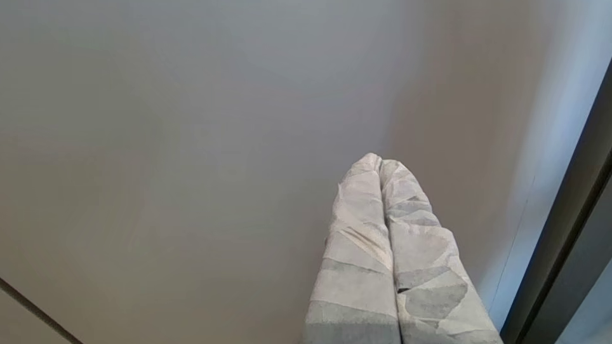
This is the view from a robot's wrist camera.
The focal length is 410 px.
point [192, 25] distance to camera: 19.9 centimeters
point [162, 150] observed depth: 22.9 centimeters
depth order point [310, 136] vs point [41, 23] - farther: Point [310, 136]
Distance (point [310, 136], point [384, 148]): 6.8 centimeters
